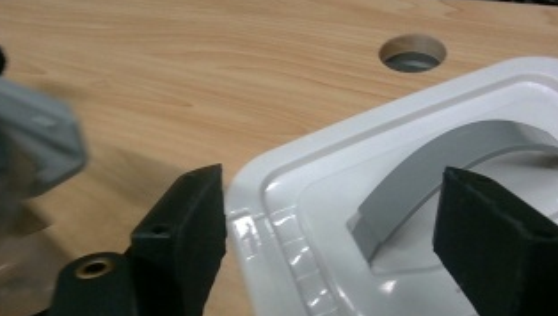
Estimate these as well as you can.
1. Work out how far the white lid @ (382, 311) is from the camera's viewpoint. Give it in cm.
Estimated at 17.4 cm.
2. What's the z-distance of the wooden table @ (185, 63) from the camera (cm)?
Its depth is about 34.4 cm.
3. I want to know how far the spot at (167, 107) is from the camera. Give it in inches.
Depth: 12.1 in.
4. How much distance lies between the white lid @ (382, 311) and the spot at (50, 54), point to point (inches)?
Just about 15.7 in.
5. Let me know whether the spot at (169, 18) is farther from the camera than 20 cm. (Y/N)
Y
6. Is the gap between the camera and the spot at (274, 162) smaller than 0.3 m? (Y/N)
Y
